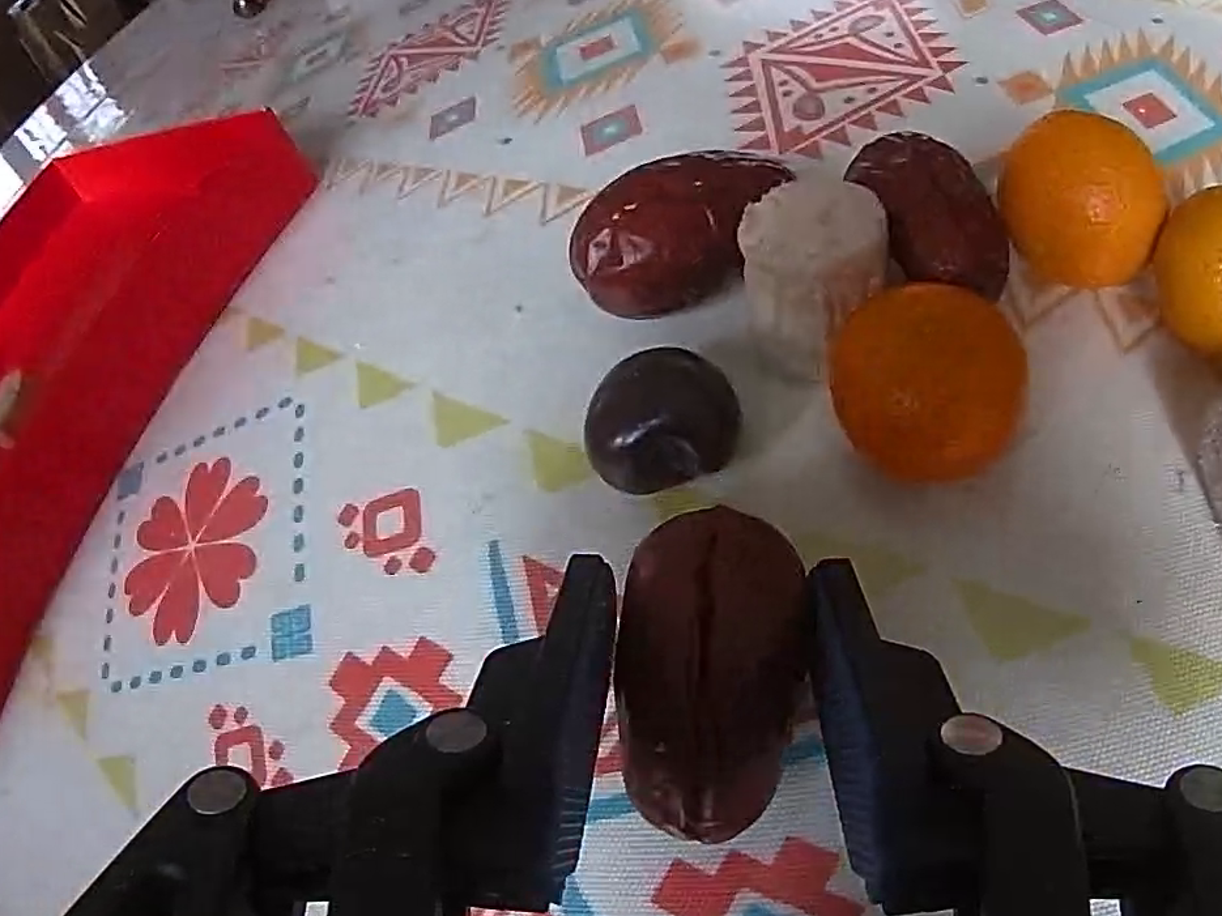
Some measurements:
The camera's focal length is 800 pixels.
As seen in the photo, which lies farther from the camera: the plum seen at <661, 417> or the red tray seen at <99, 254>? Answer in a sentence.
Between the plum seen at <661, 417> and the red tray seen at <99, 254>, the one lying at greater depth is the red tray.
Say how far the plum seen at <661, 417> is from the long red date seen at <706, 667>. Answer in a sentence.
The estimated distance from the long red date seen at <706, 667> to the plum seen at <661, 417> is 4.9 cm.
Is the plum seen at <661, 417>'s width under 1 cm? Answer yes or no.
no
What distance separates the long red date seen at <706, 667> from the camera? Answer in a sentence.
The long red date seen at <706, 667> has a depth from the camera of 10.2 cm.
